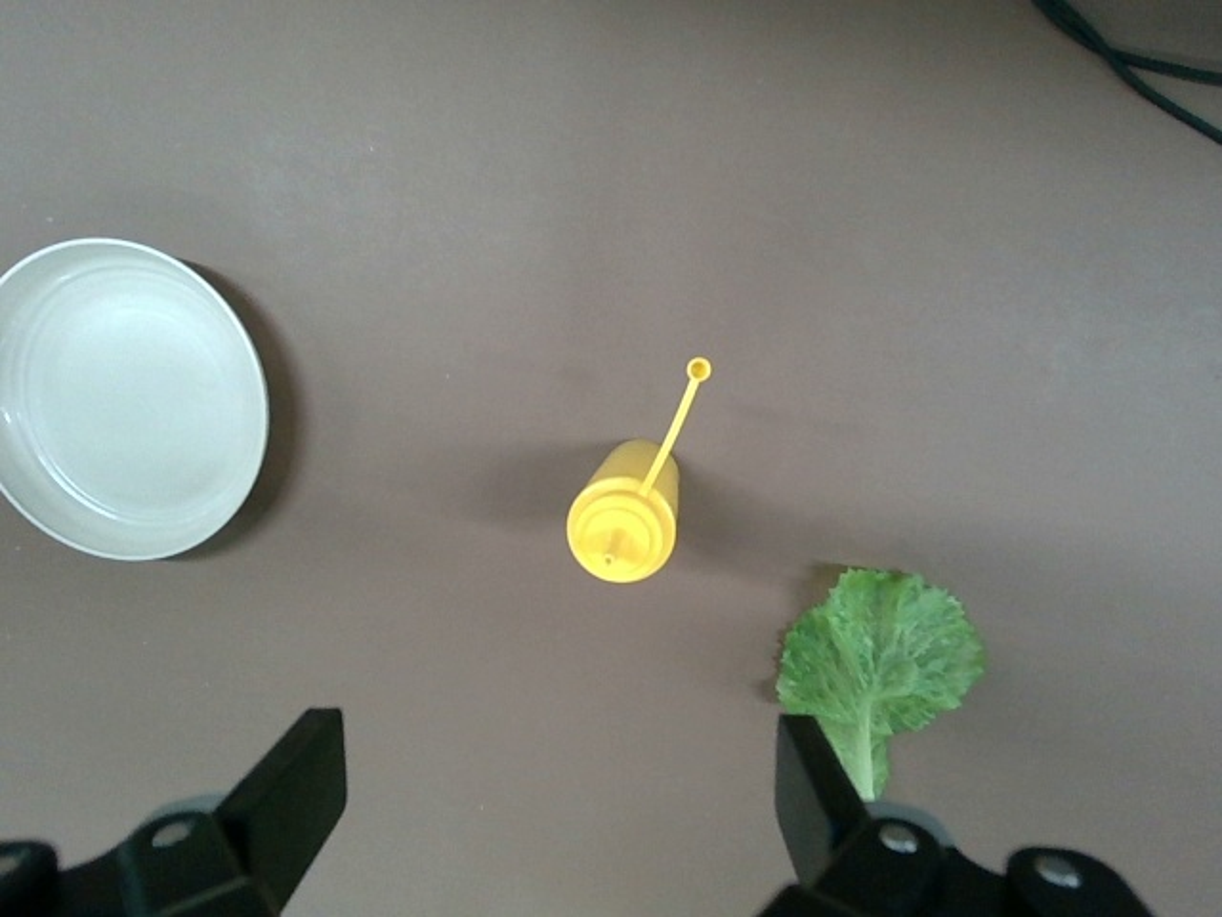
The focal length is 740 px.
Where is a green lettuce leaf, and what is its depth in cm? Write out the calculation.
Pixel: (884, 658)
Opposite edges: (809, 610), (931, 717)
Apparent size = √((931 − 809)² + (717 − 610)²) = 162 px
True size ≈ 10.1 cm
Depth = focal length × true size / apparent size = 740 × 10.1 / 162 = 46.1 cm
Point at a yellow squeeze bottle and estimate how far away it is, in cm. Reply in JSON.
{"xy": [625, 514], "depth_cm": 30.8}
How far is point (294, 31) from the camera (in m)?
0.436
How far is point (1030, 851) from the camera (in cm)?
10.0
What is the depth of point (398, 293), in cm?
45.4
